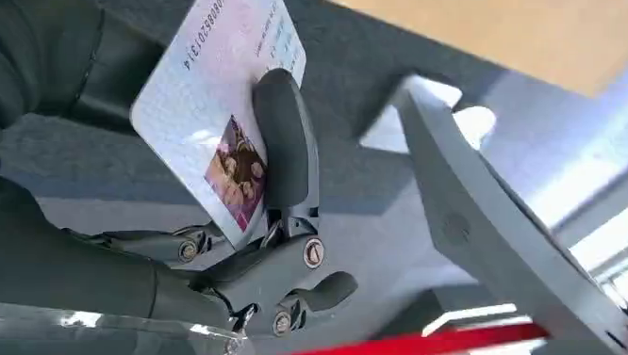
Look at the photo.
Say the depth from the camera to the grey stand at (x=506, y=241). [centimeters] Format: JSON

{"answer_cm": 110.7}

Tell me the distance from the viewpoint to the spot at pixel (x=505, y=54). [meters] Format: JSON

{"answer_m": 0.397}

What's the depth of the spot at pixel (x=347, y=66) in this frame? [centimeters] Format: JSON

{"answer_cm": 133.0}

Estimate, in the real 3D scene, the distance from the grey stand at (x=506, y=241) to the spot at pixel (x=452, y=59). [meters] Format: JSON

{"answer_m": 0.699}

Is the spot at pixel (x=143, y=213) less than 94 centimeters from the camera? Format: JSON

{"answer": false}

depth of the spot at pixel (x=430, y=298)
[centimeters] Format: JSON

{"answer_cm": 328.1}

